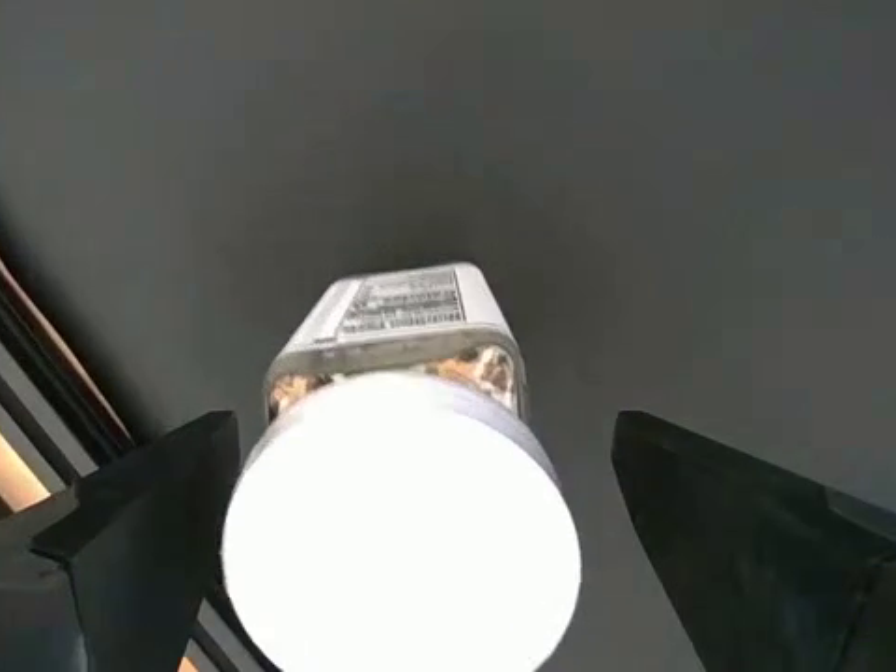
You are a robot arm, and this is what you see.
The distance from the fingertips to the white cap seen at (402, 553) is 3.8 cm.
